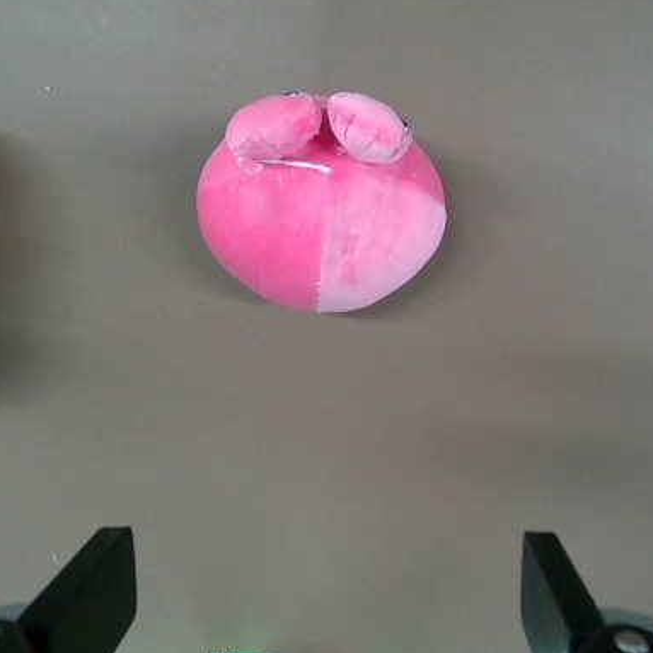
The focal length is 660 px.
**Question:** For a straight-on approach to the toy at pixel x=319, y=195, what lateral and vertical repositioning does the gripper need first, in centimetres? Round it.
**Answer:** left: 3 centimeters; up: 10 centimeters

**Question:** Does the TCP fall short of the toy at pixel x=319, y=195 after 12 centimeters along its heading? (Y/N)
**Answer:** Y

